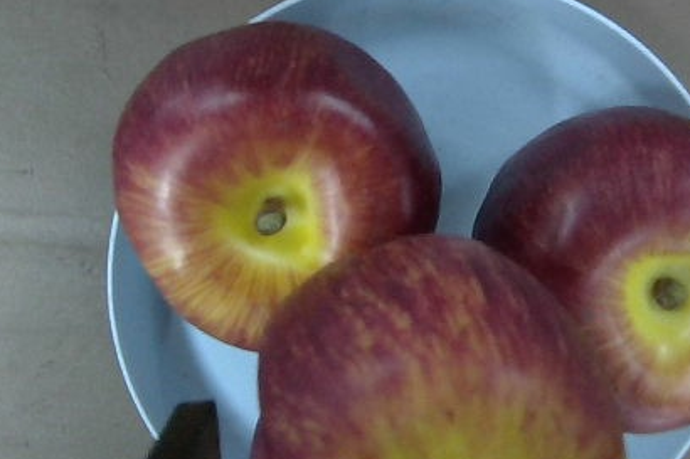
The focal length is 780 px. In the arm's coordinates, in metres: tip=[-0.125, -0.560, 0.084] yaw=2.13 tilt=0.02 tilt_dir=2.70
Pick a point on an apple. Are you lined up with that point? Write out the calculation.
Apple: pixel (441, 404)
Spot straight below the gripper: (431, 295)
Offset right in the image ~ -0.004 m
Offset up in the image ~ 0.022 m (measured parallel to the ground, though from here the point appears below the landing spot)
Image right, in the arm's axes = (cos(yaw), sin(yaw)) = (cos(2.13), sin(2.13)) = (-0.531, 0.848)
Image up, in the arm's axes = (-sin(yaw), cos(yaw)) = (-0.848, -0.531)
Move = offset right * image right + offset up * image up = -0.004 * (-0.531, 0.848) + 0.022 * (-0.848, -0.531) = (-0.017, -0.015) m
Goal = tip + move = (-0.125, -0.560) + (-0.017, -0.015) = (-0.142, -0.575) m
Length of the move = sqrt((-0.017)**2 + (-0.015)**2) = 0.023 m
Lined up (within 0.02 m)? 0.023 >= 0.02, so no
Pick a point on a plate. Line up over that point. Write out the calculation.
Plate: pixel (527, 51)
Spot straight below the gripper: (431, 295)
Offset right in the image ~ 0.028 m
Offset up in the image ~ 0.075 m
Image right, in the arm's axes = (cos(yaw), sin(yaw)) = (cos(2.13), sin(2.13)) = (-0.531, 0.848)
Image up, in the arm's axes = (-sin(yaw), cos(yaw)) = (-0.848, -0.531)
Move = offset right * image right + offset up * image up = 0.028 * (-0.531, 0.848) + 0.075 * (-0.848, -0.531) = (-0.078, -0.016) m
Goal = tip + move = (-0.125, -0.560) + (-0.078, -0.016) = (-0.203, -0.576) m
Length of the move = sqrt((-0.078)**2 + (-0.016)**2) = 0.080 m
Already lined up (within 0.02 m)? 0.080 >= 0.02, so no
